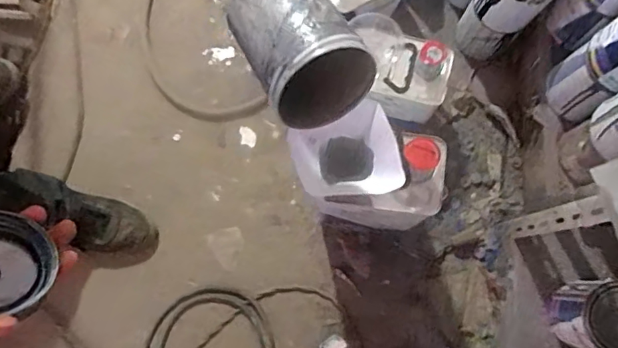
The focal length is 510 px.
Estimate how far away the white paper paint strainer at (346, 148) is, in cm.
56.9
